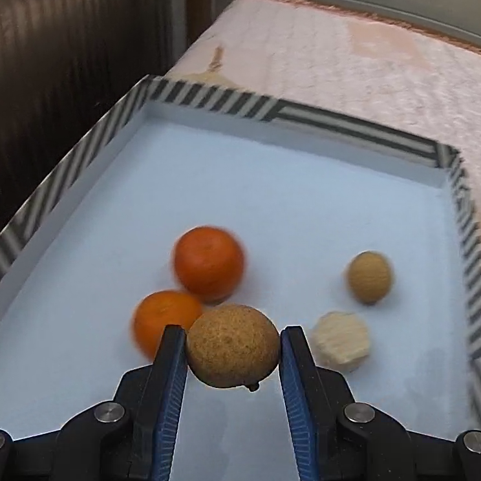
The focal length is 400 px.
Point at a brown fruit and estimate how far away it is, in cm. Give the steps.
Location: (232, 346)
Edges: (186, 344), (278, 348)
Apparent span = √((278 - 186)² + (348 - 344)²) = 92 px
Actual span ≈ 2.7 cm
Depth = focal length · actual span / apparent span = 400 · 2.7 / 92 = 11.7 cm
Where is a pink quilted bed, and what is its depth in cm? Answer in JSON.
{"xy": [365, 80], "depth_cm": 36.0}
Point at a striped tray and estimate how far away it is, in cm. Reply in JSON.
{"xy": [81, 152], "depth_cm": 21.2}
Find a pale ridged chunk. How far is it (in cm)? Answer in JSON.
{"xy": [341, 339], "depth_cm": 16.1}
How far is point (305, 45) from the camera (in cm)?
41.0
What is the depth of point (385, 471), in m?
0.06
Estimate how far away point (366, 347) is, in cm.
15.8
